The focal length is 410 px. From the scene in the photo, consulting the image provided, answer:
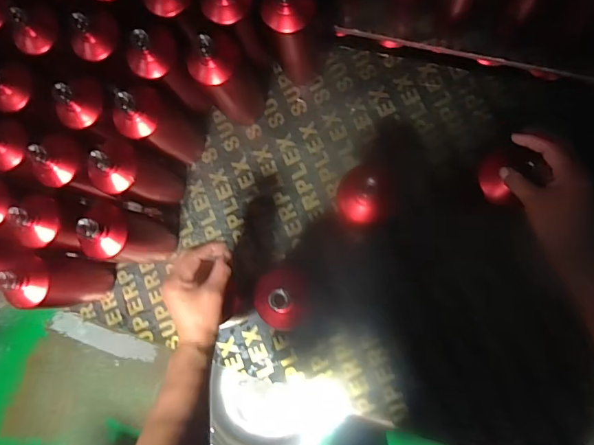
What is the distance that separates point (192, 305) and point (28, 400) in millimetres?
1170

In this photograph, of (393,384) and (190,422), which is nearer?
(190,422)

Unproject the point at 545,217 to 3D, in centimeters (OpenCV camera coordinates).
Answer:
(25.8, -0.5, 42.5)

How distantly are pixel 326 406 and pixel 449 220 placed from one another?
2.031 ft

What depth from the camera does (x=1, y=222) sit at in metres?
0.612

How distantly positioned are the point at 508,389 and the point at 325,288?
1.099 feet

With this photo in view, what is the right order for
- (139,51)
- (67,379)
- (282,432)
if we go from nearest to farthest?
(139,51) → (282,432) → (67,379)

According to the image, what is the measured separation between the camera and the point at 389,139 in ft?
2.275

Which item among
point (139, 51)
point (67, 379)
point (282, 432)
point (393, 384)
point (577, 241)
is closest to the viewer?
point (577, 241)

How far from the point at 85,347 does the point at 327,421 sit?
0.799 meters

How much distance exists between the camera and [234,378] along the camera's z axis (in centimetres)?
109.8

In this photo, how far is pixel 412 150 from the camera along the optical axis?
692 mm

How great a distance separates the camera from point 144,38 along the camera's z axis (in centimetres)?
57.5

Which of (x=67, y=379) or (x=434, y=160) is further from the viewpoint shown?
(x=67, y=379)

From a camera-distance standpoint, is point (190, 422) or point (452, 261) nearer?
point (190, 422)

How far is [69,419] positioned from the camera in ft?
4.089

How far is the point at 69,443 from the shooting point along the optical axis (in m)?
1.236

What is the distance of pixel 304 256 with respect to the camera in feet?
2.314

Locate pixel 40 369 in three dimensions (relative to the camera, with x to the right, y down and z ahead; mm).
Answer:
(-810, 465, 1279)

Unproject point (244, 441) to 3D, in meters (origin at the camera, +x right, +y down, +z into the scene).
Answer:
(-0.139, 0.582, 1.072)

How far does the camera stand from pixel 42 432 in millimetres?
1226

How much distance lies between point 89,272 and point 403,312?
59.3cm

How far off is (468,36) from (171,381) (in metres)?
0.695
